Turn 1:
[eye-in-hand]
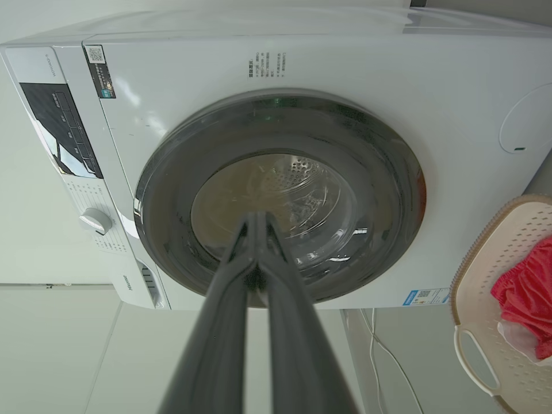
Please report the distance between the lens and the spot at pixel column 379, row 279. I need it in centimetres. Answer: 67.2
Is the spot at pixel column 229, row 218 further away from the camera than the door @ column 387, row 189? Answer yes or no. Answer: yes
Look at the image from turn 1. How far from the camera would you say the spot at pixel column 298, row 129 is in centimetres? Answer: 38.4
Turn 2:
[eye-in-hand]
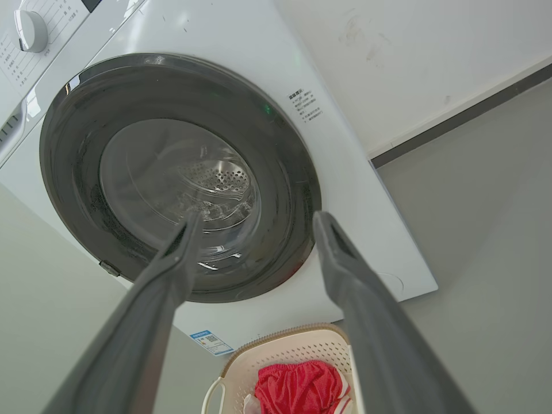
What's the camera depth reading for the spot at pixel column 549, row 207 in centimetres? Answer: 63.2
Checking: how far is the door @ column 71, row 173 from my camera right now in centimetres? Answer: 46.9
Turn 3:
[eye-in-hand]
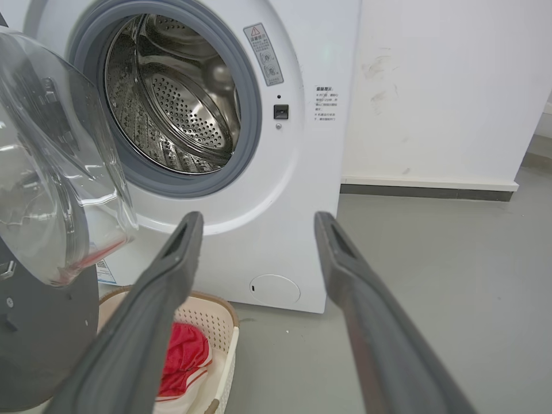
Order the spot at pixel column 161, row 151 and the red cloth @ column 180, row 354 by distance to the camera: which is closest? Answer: red cloth @ column 180, row 354
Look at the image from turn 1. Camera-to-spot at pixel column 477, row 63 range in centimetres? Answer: 38.6
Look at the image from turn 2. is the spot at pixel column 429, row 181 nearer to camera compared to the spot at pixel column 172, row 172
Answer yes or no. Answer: no
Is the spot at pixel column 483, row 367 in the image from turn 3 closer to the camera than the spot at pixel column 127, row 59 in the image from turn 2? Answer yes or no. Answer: no
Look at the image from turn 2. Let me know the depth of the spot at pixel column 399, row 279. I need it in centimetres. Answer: 59.7
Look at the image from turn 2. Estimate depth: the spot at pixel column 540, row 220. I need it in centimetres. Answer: 62.3
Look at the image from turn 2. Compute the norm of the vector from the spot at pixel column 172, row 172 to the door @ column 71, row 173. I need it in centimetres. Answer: 17.3
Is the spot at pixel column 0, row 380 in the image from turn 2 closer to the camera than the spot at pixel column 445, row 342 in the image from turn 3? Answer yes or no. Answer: no
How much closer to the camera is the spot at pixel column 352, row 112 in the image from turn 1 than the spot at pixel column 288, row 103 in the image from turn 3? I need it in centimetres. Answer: 6.1
